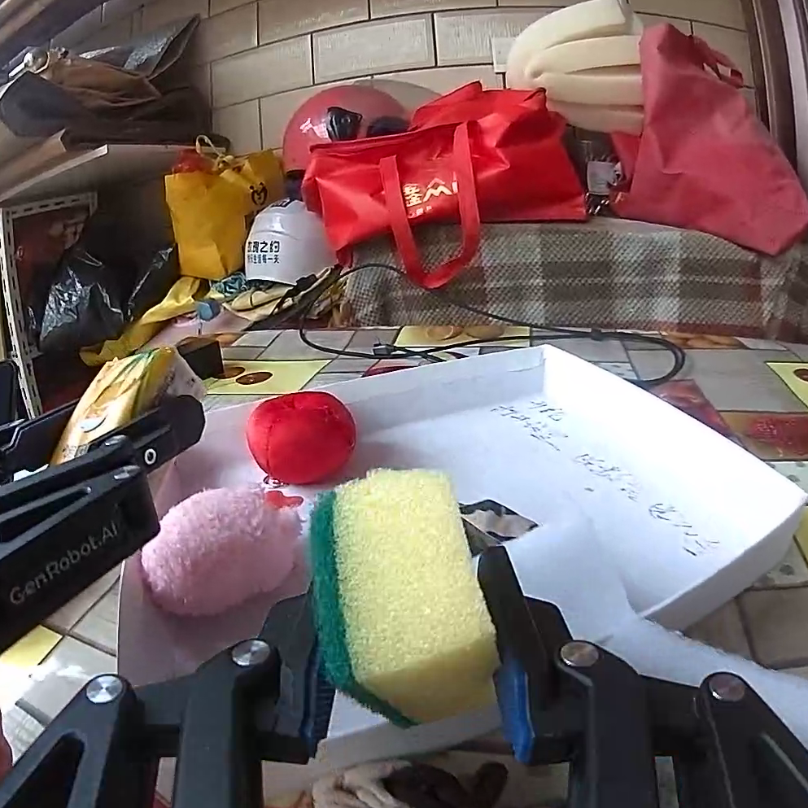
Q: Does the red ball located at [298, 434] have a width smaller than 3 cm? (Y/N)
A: N
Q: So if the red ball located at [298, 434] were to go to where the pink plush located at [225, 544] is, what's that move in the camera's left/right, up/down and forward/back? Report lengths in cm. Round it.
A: Left: 1 cm; down: 5 cm; back: 9 cm
